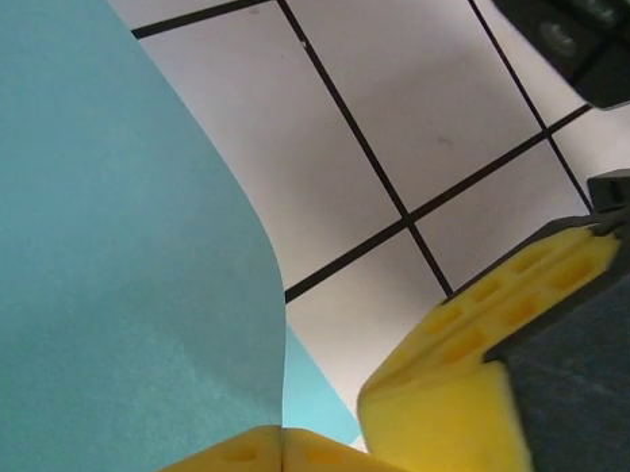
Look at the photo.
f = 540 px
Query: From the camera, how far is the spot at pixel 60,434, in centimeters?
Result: About 13.4 centimeters
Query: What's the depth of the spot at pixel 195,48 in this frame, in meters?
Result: About 0.184 meters
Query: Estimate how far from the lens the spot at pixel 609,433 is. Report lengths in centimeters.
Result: About 9.1 centimeters
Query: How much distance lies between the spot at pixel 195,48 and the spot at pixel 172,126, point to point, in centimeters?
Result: About 3.2 centimeters
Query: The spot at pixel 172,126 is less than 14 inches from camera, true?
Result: Yes
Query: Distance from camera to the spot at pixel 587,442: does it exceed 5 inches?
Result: No
